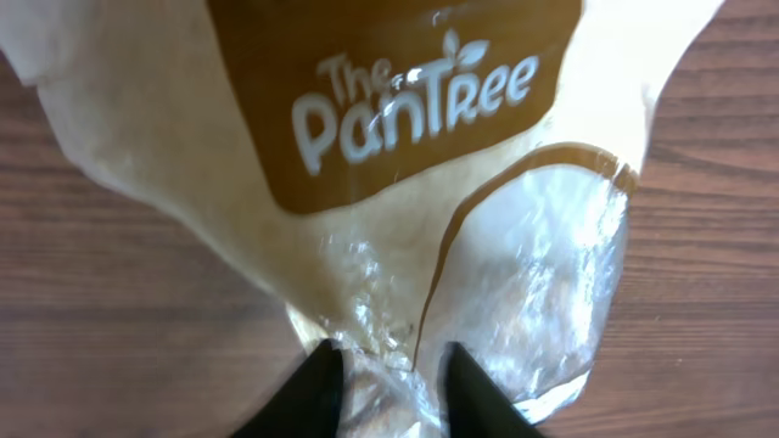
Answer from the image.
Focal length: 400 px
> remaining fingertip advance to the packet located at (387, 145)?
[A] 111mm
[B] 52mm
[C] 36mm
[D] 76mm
C
